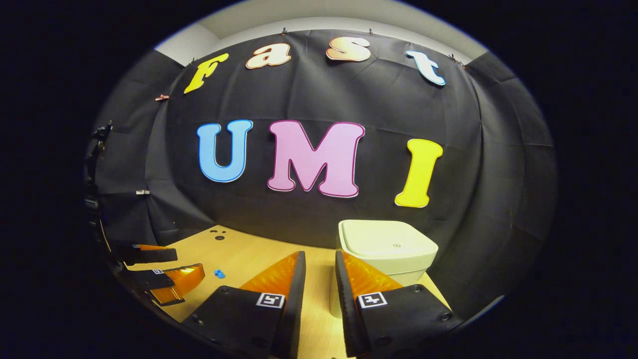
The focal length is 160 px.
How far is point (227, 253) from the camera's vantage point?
0.593m

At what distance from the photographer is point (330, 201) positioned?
0.634 metres

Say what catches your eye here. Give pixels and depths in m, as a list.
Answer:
- desktop [244,254]: 0.615 m
- small blue scrap [219,273]: 0.427 m
- garbage bin [386,250]: 0.247 m

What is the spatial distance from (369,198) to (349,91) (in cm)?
48.3

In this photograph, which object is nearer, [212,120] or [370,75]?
[370,75]

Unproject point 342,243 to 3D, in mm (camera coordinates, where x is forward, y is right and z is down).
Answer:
(292, 47, 131)

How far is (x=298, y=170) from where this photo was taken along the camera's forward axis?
609 millimetres

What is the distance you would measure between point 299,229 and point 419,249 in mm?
566

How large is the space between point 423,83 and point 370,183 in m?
0.576

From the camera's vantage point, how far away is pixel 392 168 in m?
0.553

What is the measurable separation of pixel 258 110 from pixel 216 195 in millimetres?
503

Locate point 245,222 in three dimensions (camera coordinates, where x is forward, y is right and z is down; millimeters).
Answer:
(775, -391, 232)

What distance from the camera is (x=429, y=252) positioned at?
0.714 feet

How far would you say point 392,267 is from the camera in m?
0.219

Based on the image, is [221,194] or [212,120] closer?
[212,120]

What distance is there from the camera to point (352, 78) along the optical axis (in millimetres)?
496

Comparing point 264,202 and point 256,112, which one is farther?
point 264,202

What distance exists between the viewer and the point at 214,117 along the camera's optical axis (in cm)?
54.2
